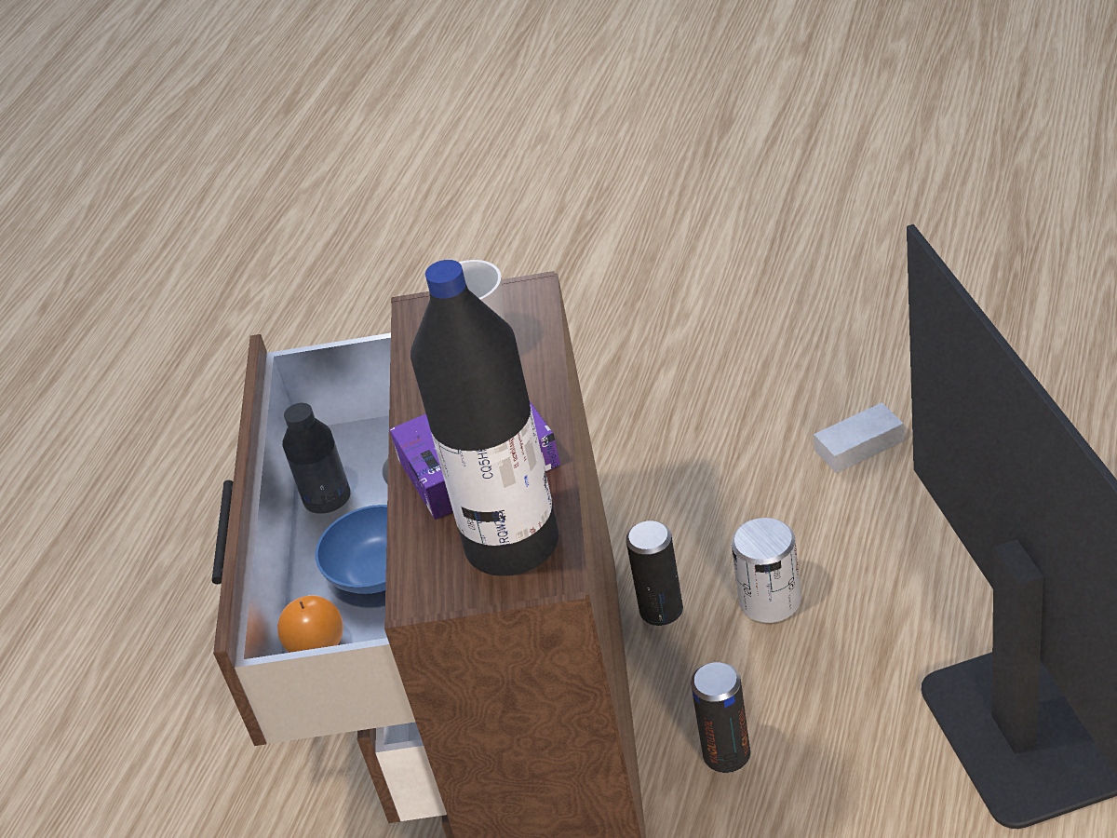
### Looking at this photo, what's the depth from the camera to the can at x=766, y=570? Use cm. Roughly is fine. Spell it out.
two hundred one centimetres

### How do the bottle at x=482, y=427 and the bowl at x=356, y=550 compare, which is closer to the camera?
the bottle

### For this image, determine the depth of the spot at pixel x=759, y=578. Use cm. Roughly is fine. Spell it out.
two hundred two centimetres

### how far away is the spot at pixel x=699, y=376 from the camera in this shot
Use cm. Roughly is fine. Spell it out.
two hundred forty-two centimetres

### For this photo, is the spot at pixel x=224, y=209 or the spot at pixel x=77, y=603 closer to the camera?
the spot at pixel x=77, y=603

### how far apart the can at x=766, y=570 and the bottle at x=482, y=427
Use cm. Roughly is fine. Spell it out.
sixty-six centimetres

